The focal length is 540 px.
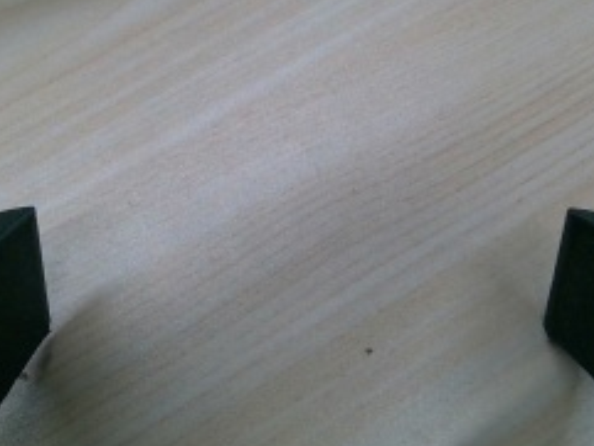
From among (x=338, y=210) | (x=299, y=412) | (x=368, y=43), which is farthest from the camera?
(x=368, y=43)

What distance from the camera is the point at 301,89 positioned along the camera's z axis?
0.192 metres

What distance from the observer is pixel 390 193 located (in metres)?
0.175

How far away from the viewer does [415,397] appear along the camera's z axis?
14.9cm

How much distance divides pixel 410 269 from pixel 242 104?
8.0 centimetres

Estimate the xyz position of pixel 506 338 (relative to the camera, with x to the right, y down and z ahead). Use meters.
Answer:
(0.058, 0.032, 0.157)

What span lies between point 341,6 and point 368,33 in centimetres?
1.7

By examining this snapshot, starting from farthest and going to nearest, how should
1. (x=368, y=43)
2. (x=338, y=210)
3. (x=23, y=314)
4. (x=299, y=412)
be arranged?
1. (x=368, y=43)
2. (x=338, y=210)
3. (x=299, y=412)
4. (x=23, y=314)

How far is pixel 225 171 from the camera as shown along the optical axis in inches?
6.91

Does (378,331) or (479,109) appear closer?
(378,331)

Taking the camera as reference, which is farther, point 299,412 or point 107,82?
point 107,82

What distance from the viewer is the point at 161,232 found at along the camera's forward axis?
0.165m

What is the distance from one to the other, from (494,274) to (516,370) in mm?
28

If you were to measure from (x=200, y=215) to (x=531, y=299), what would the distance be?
101 mm

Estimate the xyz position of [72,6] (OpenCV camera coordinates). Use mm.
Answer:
(-90, -88, 205)

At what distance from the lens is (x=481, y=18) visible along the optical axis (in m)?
0.210

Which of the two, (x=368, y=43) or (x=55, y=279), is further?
(x=368, y=43)

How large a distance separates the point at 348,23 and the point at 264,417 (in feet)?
0.478

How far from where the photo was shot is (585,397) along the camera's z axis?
15.1cm

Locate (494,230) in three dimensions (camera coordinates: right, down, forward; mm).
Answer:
(60, 2, 172)

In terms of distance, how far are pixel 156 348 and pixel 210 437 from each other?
0.093ft

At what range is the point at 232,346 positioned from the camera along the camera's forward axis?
15.2 cm

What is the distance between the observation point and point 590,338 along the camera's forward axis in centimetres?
11.2
